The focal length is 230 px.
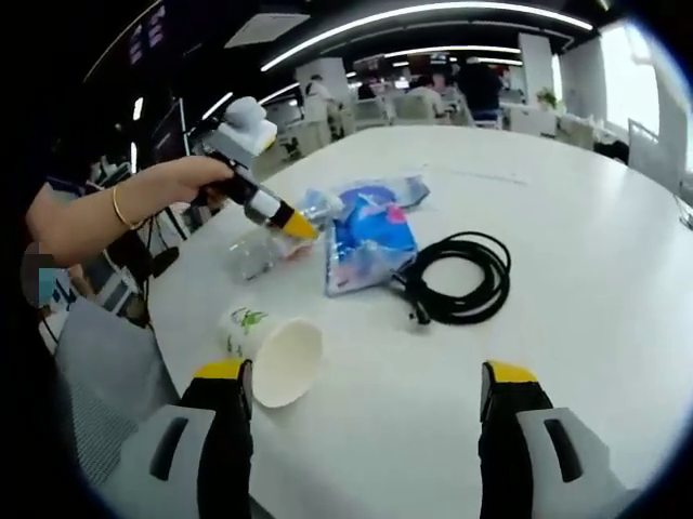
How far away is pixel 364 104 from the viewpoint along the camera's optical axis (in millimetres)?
2495

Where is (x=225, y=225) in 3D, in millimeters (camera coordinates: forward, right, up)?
(476, -324, 90)

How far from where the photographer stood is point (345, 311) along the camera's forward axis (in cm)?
22.0

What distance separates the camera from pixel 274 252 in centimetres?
29.6

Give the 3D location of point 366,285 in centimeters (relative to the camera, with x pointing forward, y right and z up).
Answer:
(23.7, 0.6, -2.4)

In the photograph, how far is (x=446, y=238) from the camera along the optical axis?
250mm

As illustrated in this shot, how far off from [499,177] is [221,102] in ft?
19.775

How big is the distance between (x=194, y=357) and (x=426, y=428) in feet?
0.854

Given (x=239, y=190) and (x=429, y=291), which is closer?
(x=429, y=291)

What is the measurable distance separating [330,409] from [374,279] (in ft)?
0.427

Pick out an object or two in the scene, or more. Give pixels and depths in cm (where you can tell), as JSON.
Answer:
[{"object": "tipped paper cup", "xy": [276, 351], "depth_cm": 13.8}, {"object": "white bench", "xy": [586, 249]}]

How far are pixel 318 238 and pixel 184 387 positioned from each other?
10.86 inches

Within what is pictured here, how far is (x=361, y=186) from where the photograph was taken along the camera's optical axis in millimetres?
403

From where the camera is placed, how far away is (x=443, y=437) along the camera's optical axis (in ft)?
0.380

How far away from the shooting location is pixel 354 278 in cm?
22.7

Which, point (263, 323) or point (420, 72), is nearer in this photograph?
point (263, 323)

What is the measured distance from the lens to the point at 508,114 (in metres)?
1.914
